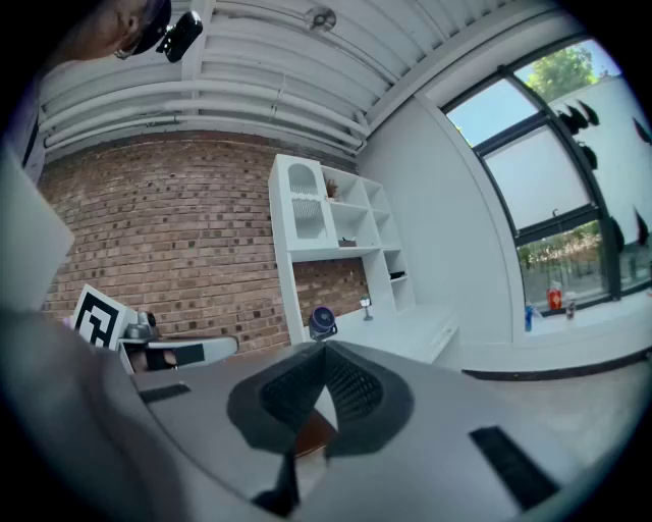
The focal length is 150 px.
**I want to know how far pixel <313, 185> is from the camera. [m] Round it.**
0.93

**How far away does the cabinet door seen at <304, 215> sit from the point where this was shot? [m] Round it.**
0.97

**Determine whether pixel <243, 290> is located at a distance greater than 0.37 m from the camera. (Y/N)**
Y

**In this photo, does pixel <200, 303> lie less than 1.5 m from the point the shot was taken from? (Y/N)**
Y

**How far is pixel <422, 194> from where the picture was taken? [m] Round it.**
1.17

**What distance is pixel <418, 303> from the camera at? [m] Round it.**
1.27

